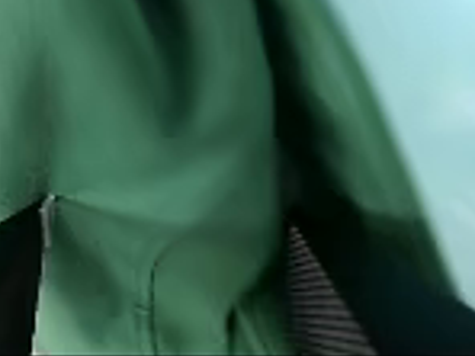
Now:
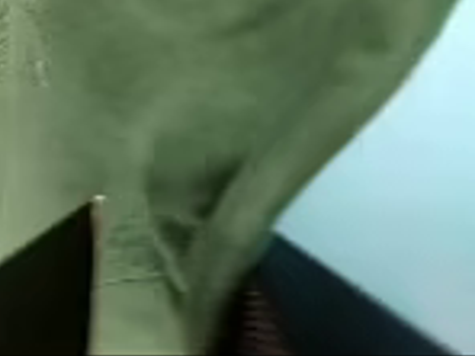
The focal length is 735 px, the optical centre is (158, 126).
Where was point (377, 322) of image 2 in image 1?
on the gripper
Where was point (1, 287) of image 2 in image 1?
on the gripper
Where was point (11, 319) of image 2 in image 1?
on the gripper
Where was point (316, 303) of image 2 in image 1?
on the gripper
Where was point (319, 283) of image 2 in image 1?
on the gripper
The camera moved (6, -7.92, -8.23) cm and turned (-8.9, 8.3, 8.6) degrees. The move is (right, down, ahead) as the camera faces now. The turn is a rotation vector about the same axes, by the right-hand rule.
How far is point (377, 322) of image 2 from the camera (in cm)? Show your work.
In image 1: it moves with the camera, so can't triangulate
Depth by eye: about 13.4 cm
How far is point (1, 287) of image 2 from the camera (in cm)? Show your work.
In image 1: it moves with the camera, so can't triangulate
Depth by eye: about 14.2 cm
